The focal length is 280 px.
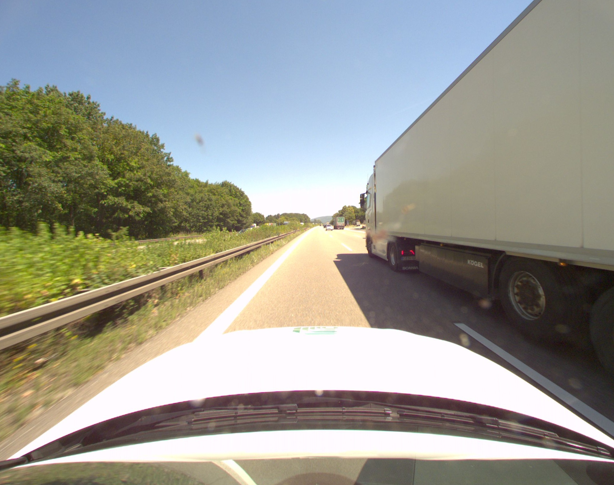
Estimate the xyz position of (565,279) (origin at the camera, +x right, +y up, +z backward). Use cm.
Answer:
(273, -38, -293)

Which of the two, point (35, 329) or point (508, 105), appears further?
point (508, 105)

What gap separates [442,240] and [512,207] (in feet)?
6.80

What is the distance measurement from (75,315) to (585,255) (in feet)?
18.2

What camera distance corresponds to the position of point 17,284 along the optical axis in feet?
9.83

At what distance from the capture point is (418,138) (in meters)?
6.36

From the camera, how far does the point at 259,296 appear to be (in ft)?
20.0

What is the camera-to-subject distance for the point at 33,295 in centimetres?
313

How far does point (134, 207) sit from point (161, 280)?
3992 centimetres

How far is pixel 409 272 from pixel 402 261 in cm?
69

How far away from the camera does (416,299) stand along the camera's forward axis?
5.55 m

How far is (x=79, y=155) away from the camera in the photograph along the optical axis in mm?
32748

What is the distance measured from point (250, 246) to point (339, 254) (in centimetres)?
437

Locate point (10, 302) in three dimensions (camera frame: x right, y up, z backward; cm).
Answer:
(-296, -58, -290)

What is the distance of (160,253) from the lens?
7.04 metres

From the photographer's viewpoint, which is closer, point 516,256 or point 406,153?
point 516,256

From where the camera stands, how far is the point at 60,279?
3.68 meters

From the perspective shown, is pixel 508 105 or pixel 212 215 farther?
pixel 212 215

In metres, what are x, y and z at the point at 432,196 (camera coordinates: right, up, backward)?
(2.66, 0.97, -5.75)

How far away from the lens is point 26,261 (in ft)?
10.9

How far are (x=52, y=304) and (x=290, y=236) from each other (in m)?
26.6

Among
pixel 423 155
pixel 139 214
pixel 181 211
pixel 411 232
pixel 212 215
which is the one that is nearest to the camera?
pixel 423 155

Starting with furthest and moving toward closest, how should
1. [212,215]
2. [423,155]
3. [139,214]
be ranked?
[212,215]
[139,214]
[423,155]
